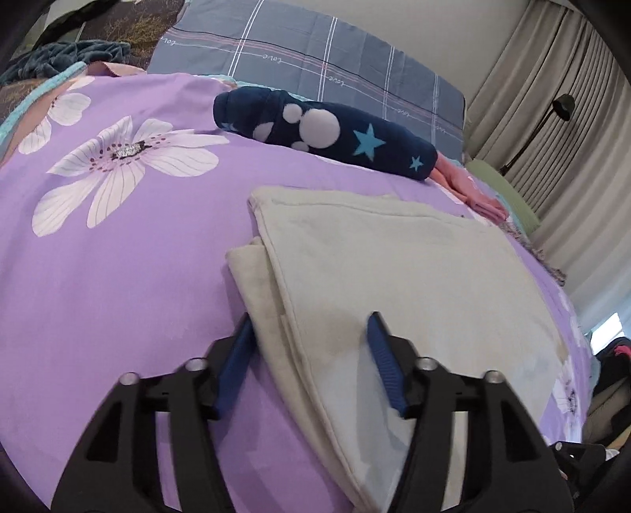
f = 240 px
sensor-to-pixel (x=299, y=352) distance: 3.9 in
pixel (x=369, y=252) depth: 6.8 in
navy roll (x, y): (x=327, y=130)
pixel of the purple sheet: (x=118, y=276)
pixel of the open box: no open box in this image
